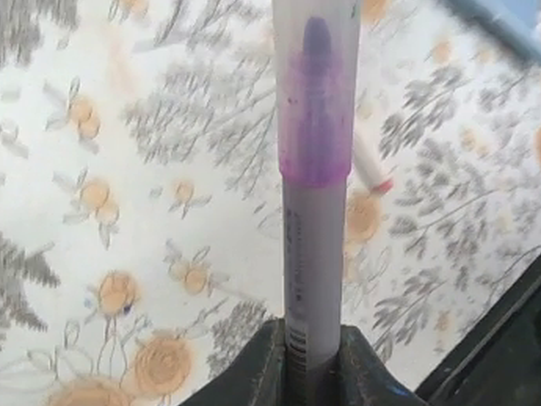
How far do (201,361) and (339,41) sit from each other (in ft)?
0.765

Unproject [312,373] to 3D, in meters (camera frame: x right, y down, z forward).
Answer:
(0.009, 0.034, 0.121)

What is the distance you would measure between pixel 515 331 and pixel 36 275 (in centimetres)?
34.1

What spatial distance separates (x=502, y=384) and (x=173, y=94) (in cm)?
30.9

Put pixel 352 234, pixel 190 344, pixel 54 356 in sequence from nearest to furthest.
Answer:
pixel 54 356 < pixel 190 344 < pixel 352 234

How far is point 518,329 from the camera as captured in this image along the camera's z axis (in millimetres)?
444

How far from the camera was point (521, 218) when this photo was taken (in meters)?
0.457

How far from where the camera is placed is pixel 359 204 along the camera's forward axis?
0.361 meters

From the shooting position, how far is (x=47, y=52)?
10.60 inches

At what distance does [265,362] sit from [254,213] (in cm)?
20.8

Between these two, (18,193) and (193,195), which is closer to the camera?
(18,193)

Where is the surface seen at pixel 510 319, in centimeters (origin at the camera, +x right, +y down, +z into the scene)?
(17.9, 8.6, 44.0)

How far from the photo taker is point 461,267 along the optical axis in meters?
0.410

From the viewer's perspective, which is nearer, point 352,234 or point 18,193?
point 18,193

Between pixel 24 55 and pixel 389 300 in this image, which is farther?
pixel 389 300

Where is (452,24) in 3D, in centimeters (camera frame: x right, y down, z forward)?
(12.7, -12.4, 43.1)

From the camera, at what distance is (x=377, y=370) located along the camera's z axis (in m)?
0.106

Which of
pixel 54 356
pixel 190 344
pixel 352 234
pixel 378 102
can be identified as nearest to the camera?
pixel 54 356

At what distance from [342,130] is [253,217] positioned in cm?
22.5

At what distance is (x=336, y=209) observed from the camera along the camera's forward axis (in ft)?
0.336

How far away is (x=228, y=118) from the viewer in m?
0.317

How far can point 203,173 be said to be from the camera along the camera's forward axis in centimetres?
30.4
